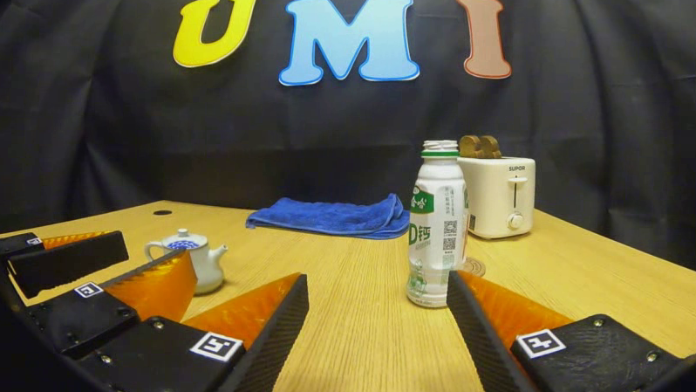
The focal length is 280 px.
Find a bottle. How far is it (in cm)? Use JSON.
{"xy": [438, 202], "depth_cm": 25.7}
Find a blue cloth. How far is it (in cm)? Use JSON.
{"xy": [376, 222], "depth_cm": 54.2}
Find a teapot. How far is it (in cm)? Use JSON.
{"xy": [186, 241], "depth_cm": 25.8}
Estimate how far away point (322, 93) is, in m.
0.670
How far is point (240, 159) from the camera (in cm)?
68.4
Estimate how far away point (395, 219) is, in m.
0.585
